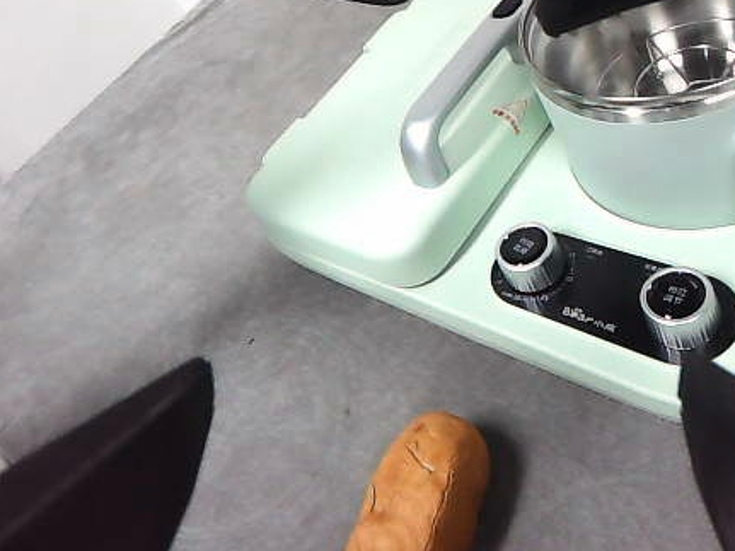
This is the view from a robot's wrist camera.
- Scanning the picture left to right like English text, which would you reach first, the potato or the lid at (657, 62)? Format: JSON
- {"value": "the potato"}
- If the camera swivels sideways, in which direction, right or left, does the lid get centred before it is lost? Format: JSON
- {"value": "right"}
